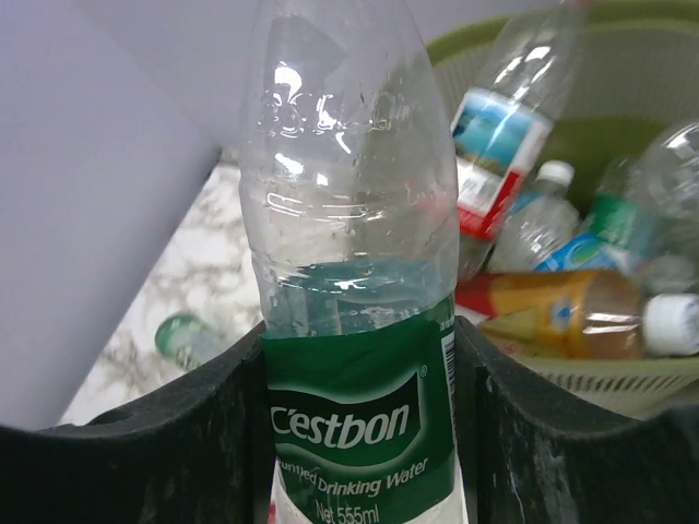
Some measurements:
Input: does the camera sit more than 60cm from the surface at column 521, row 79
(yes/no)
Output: No
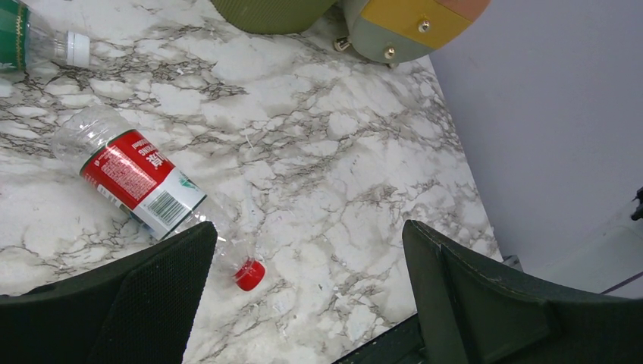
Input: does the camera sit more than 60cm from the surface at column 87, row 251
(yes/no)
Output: No
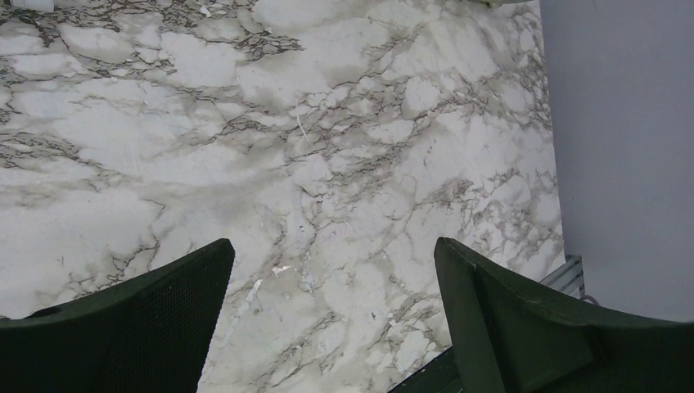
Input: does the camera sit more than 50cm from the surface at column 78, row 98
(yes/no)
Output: No
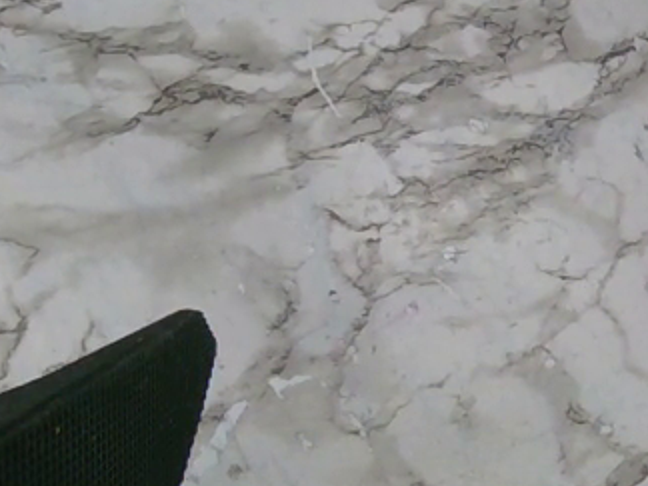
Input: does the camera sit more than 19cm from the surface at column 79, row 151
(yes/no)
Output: Yes
